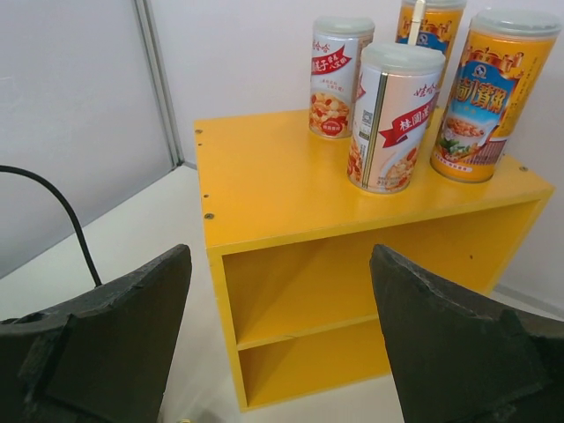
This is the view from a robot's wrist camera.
1. Q: how far are the fingertips from the tin near (400,74)? (Unit: cm) Leave out the unit.
18.8
2. how far ahead along the gripper direction is the tall can near (509,41)
(Unit: cm) Leave out the unit.
18.7
3. Looking at the image, how far left or right of the fingertips is the tall can near (509,41)? (Unit: cm)
17.8 right
